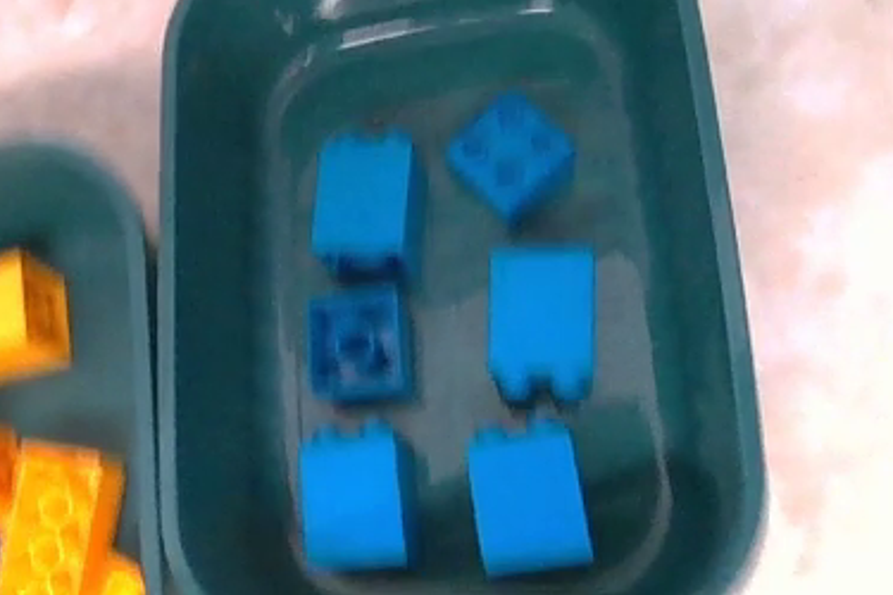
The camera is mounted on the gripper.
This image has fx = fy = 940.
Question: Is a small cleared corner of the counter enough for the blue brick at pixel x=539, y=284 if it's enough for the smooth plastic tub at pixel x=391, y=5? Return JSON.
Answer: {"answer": "yes"}

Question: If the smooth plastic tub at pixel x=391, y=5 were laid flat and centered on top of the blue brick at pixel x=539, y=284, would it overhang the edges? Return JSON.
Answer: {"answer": "yes"}

